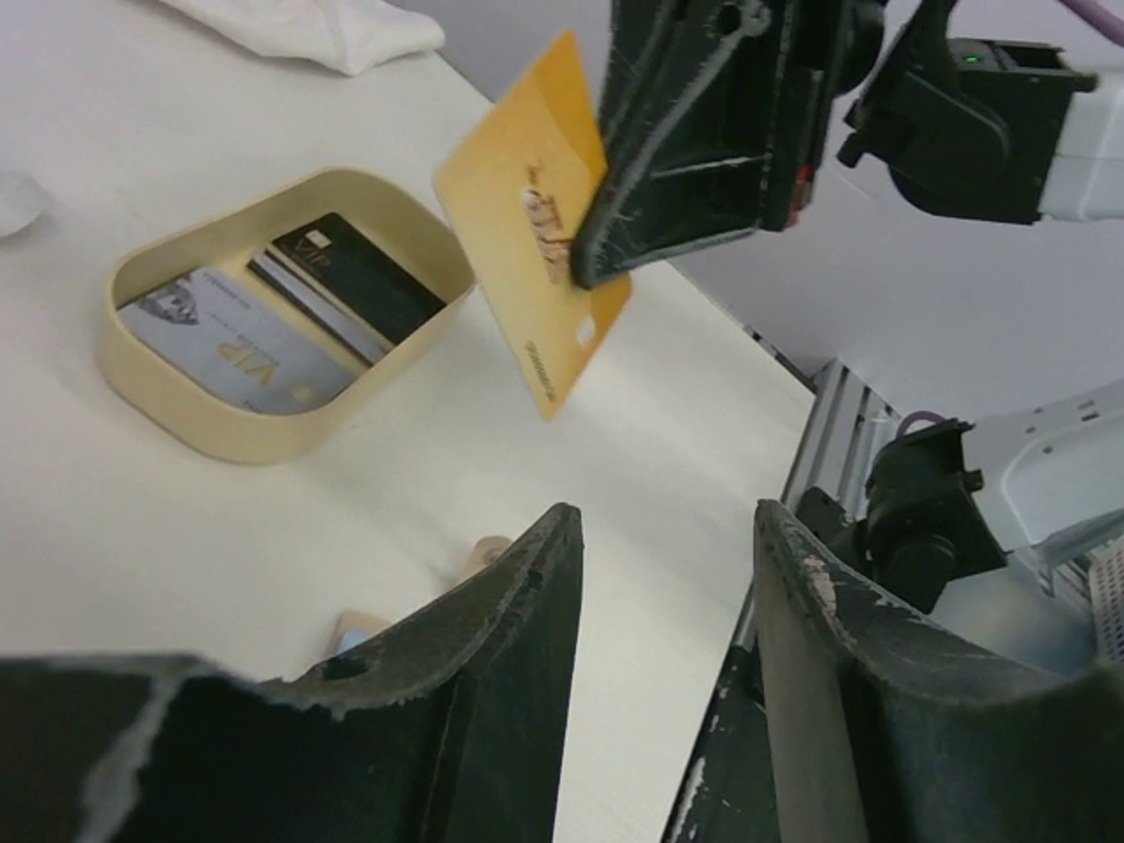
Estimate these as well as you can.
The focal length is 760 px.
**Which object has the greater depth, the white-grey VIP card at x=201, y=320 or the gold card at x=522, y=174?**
My answer is the white-grey VIP card.

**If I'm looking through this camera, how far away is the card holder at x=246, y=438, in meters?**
It's roughly 0.311 m from the lens.

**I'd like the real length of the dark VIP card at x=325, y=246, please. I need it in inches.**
About 3.2 in.

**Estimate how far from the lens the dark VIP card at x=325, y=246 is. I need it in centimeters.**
Around 41.3 cm.

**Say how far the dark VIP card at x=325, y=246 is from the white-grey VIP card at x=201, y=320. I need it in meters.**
0.094 m

